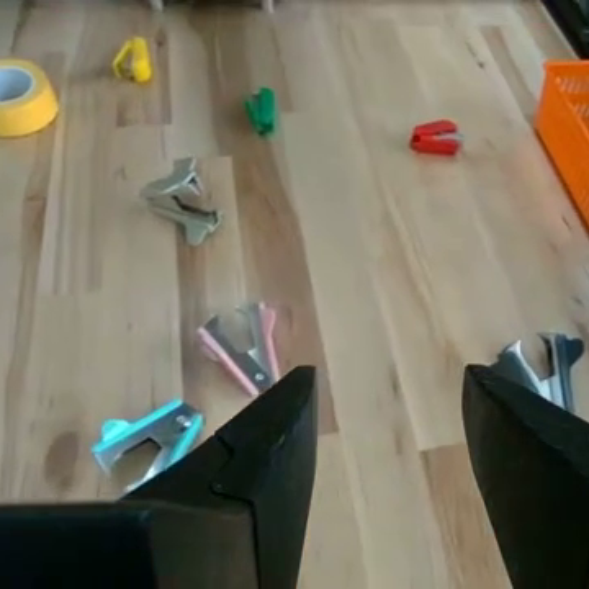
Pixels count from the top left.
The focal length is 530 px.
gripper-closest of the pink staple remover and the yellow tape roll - the pink staple remover
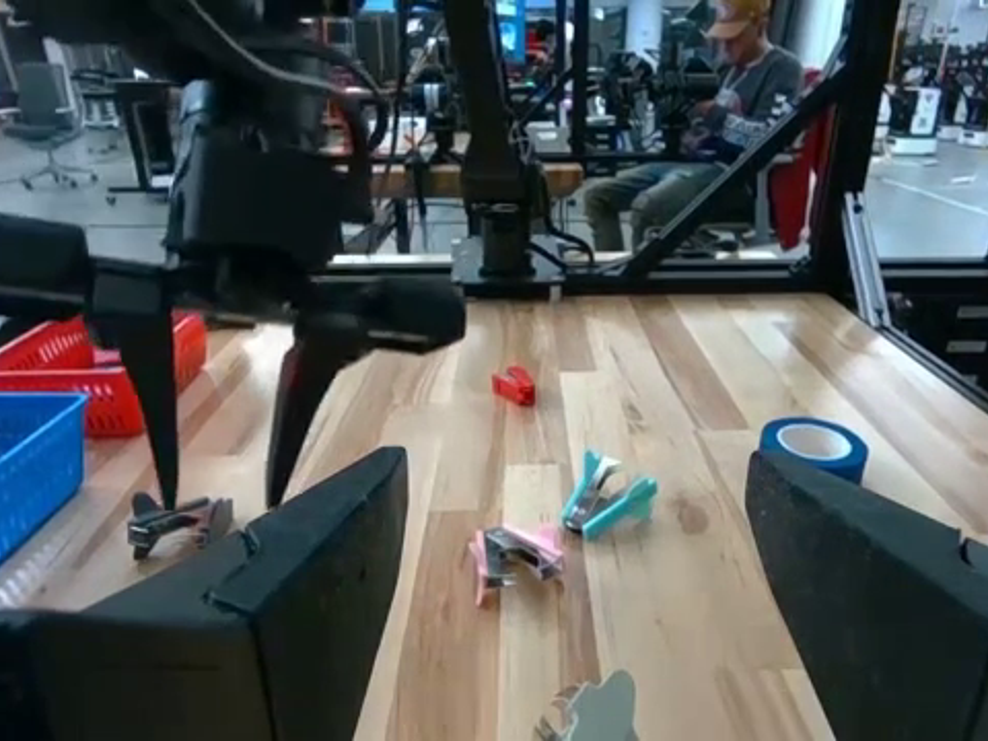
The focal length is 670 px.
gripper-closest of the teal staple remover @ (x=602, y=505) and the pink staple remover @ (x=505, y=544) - the pink staple remover
